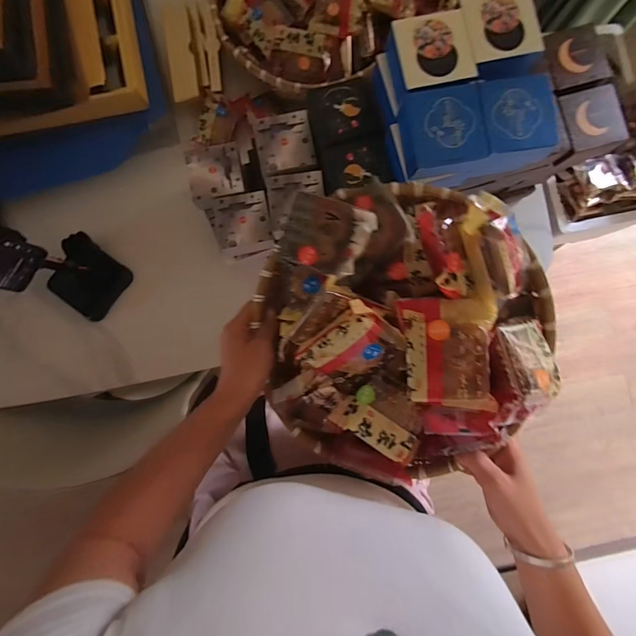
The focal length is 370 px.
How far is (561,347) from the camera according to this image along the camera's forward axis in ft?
4.62

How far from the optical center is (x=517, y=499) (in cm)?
36.8

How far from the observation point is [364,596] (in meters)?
0.26

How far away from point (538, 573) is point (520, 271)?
11.90 inches

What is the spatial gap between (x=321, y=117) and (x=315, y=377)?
0.36m

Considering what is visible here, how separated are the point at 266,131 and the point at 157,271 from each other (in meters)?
0.37

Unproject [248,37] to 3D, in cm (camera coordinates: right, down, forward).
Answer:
(-12.3, -49.5, 65.5)

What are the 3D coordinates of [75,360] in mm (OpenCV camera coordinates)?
(-469, 82, 718)

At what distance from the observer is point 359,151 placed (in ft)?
1.70

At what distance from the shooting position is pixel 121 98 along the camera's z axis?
24.28 inches

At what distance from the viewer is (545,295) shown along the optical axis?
0.39 meters

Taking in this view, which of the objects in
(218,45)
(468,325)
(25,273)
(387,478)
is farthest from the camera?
(218,45)

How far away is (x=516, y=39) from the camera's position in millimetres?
439

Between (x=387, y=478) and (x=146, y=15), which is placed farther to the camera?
(x=146, y=15)

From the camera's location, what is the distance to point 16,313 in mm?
701

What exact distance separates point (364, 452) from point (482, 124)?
40.1cm

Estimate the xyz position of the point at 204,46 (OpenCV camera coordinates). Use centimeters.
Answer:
(-21.2, -50.9, 69.6)

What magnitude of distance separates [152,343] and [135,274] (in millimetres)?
142

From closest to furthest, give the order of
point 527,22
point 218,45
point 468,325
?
point 468,325 < point 527,22 < point 218,45

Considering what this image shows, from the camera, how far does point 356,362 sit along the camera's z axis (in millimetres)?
383

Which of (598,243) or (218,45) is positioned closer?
(218,45)

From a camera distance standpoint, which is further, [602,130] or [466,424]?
[602,130]

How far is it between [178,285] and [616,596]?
79.69 inches
